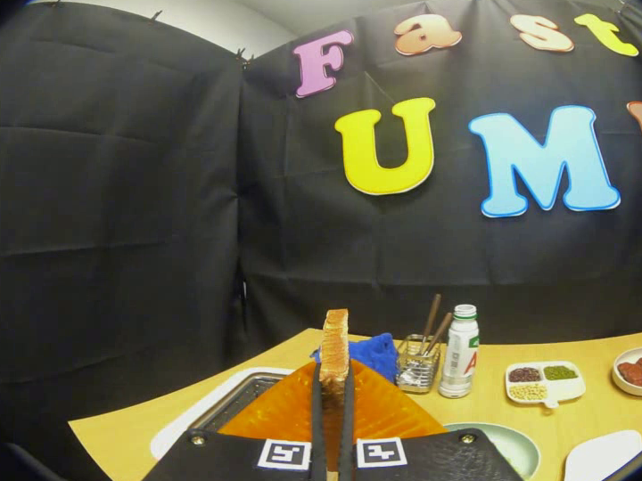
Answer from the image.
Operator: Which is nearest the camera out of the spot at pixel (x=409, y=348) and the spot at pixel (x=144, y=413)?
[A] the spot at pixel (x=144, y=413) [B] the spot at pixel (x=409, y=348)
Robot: [A] the spot at pixel (x=144, y=413)
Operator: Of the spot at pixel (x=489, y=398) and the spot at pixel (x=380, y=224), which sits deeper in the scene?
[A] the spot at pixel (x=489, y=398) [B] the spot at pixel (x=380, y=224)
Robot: [B] the spot at pixel (x=380, y=224)
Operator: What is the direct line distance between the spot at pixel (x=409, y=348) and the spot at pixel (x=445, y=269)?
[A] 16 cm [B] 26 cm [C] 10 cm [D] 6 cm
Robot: [B] 26 cm
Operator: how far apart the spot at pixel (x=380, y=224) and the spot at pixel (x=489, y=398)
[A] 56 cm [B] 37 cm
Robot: [A] 56 cm
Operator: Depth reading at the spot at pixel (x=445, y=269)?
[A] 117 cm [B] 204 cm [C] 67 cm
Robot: [C] 67 cm
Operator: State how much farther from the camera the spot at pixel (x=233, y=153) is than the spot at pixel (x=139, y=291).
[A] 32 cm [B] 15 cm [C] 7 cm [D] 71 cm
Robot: [A] 32 cm
